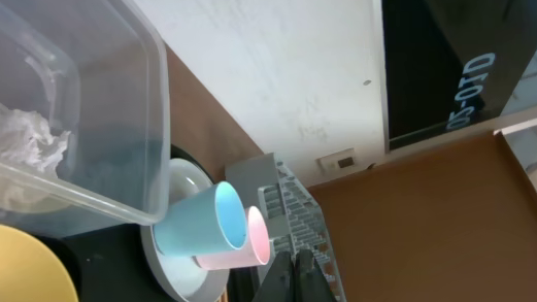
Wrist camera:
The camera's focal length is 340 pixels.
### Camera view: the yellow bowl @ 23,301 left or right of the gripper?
left

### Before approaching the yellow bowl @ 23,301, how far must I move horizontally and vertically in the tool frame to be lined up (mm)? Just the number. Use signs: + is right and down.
(-159, 93)

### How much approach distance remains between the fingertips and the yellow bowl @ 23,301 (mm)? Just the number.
63

